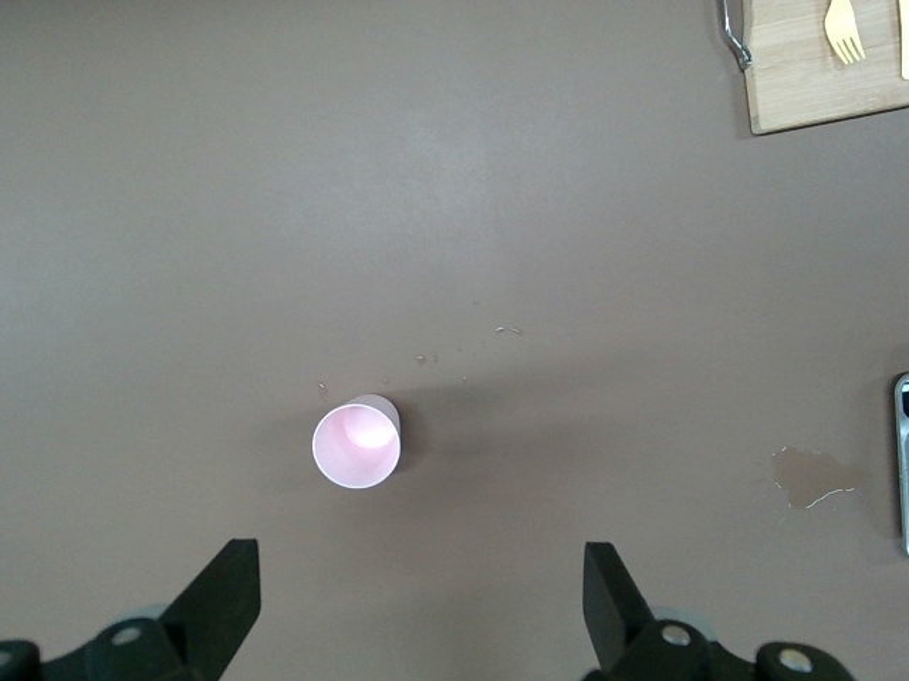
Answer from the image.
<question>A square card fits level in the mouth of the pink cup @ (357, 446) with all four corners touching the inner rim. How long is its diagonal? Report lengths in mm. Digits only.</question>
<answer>70</answer>
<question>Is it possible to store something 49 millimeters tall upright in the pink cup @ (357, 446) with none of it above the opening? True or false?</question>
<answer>True</answer>
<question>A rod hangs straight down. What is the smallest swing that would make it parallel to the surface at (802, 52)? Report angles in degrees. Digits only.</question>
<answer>89</answer>
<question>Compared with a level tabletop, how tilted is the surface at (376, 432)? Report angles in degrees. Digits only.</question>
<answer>2</answer>
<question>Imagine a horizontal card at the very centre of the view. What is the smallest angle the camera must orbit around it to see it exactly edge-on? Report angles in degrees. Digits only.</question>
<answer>82</answer>
